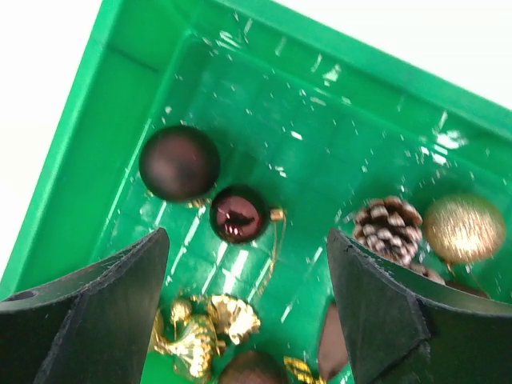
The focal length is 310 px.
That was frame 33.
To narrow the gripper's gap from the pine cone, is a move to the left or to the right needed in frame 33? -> right
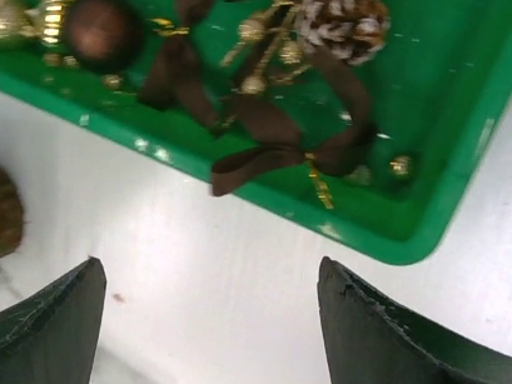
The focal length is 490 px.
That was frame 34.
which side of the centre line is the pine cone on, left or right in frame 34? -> right
